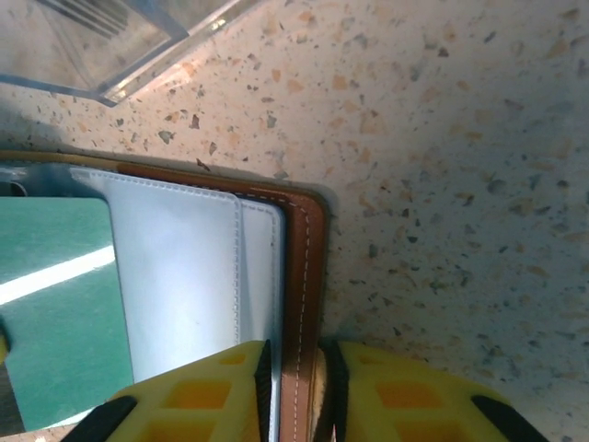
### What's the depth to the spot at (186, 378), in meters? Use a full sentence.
The estimated depth of the spot at (186, 378) from the camera is 0.07 m.

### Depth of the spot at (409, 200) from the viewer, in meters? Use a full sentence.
The spot at (409, 200) lies at roughly 0.07 m from the camera.

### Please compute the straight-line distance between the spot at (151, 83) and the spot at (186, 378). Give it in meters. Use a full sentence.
Taking depth into account, the spot at (151, 83) and the spot at (186, 378) are 0.07 m apart.

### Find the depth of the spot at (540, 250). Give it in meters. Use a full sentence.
Measured from the camera, the spot at (540, 250) is 0.07 m away.

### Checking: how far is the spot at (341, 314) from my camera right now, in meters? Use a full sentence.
The camera is separated from the spot at (341, 314) by 0.09 m.

